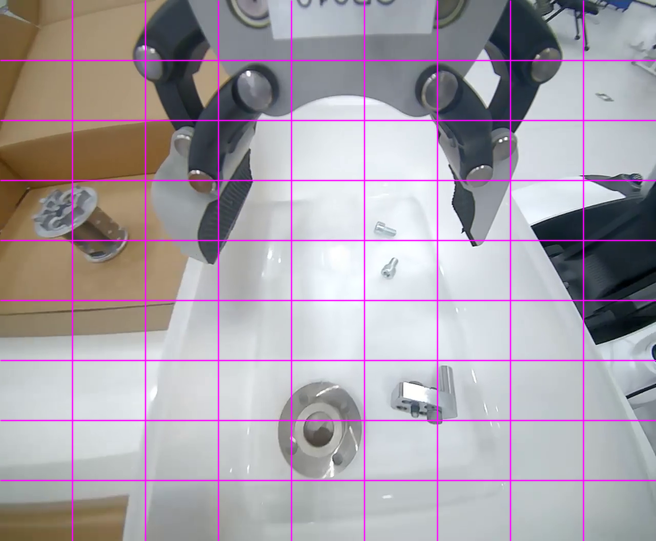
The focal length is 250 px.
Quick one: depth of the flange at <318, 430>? 16.5 centimeters.
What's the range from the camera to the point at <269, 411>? 18.0 centimeters.
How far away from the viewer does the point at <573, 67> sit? 207.7 centimeters.
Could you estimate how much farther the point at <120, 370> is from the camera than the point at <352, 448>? 2.9 centimeters.
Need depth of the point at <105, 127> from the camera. 24.7 centimeters.
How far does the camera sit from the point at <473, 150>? 7.3 centimeters.
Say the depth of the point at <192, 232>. 8.8 centimeters.
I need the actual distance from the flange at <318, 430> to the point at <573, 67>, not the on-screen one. 357.7 centimeters.
